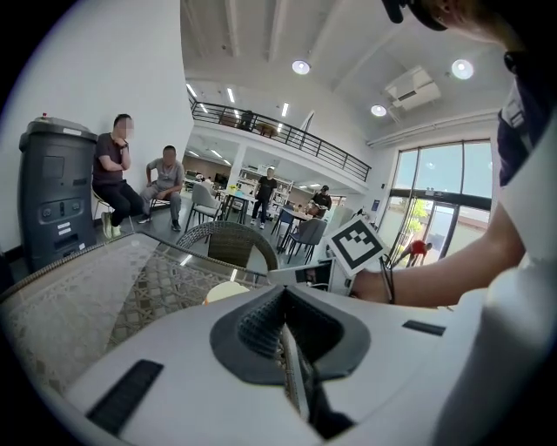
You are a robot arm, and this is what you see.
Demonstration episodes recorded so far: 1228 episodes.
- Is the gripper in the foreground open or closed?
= It appears closed.
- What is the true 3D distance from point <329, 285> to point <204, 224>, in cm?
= 74
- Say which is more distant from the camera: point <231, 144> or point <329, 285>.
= point <231, 144>
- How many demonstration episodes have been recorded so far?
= A total of 1228 episodes have been recorded so far.
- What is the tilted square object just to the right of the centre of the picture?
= It is a panel bearing a black-and-white fiducial marker.
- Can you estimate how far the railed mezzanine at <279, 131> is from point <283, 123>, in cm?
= 38
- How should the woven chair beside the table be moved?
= It should be held firmly by its frame and lifted clear of the table rather than dragged.
